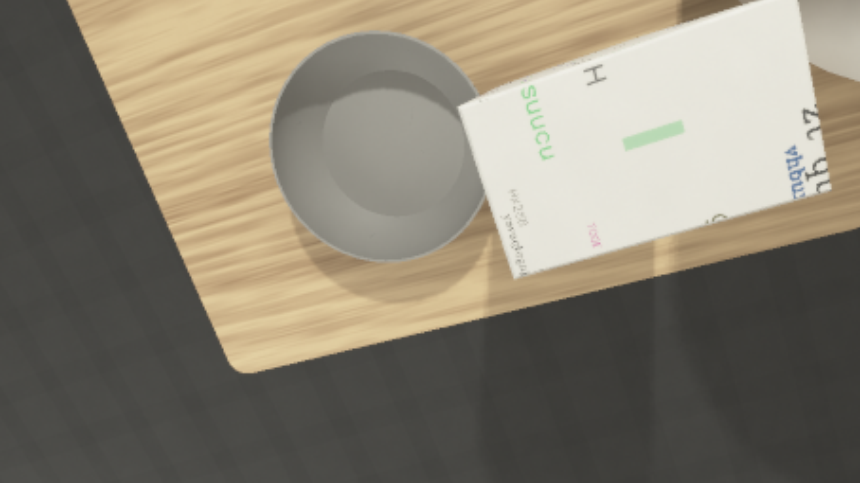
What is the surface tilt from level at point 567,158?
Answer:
0°
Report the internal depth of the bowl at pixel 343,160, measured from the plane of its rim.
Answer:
0.031 m
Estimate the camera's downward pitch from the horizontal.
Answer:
72°
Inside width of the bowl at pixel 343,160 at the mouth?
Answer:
0.115 m
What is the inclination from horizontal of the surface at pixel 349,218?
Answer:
50°
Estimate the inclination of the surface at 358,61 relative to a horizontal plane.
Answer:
49°
